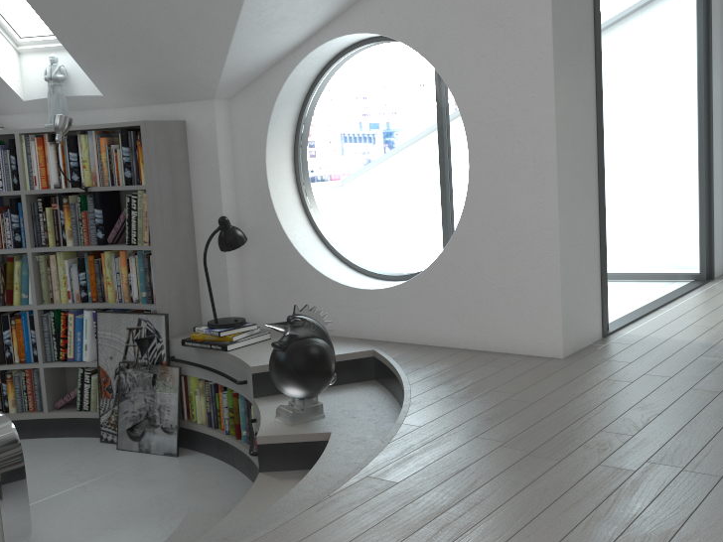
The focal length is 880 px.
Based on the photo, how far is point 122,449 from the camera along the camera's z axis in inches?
224

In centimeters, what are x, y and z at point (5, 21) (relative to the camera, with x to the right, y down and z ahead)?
(-226, -159, 571)

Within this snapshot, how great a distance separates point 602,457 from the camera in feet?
10.0

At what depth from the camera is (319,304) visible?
542 cm

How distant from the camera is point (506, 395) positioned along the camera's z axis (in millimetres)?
3875

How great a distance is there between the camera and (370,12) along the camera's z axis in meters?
4.87

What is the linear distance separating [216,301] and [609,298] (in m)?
2.67

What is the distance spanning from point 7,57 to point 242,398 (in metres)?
2.76

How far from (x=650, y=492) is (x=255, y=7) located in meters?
3.09

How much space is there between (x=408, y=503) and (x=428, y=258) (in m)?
22.3

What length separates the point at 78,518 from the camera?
15.2 feet

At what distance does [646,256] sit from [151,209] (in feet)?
79.5

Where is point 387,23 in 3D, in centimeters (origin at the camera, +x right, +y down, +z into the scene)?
(15, -136, 482)

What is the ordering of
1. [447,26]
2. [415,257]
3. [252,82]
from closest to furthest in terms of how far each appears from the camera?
[447,26] → [252,82] → [415,257]

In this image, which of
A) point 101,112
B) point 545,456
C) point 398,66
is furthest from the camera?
point 398,66

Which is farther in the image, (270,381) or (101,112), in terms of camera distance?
(101,112)

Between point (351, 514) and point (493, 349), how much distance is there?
214 centimetres

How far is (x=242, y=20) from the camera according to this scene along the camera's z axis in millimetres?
4618

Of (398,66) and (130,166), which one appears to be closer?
(130,166)

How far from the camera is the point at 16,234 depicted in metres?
5.93

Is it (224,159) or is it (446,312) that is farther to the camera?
(224,159)

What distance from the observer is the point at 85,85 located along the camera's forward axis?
5860mm

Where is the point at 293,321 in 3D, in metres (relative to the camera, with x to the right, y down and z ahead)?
(-0.32, 0.24, 4.23)
